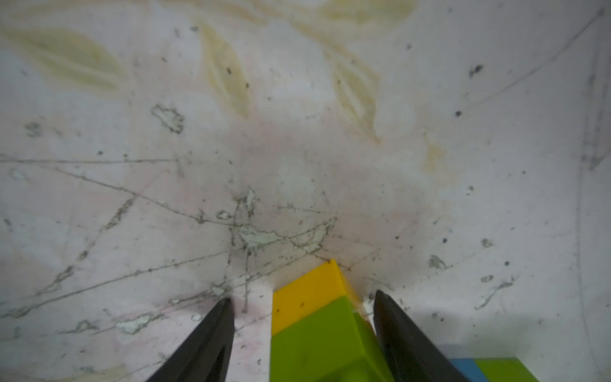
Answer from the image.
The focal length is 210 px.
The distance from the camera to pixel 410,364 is 69 millimeters.
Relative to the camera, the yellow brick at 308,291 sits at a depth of 86 millimeters.
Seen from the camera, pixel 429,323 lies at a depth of 113 millimeters.
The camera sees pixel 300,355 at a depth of 69 millimeters.
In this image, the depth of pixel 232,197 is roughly 80 millimeters.
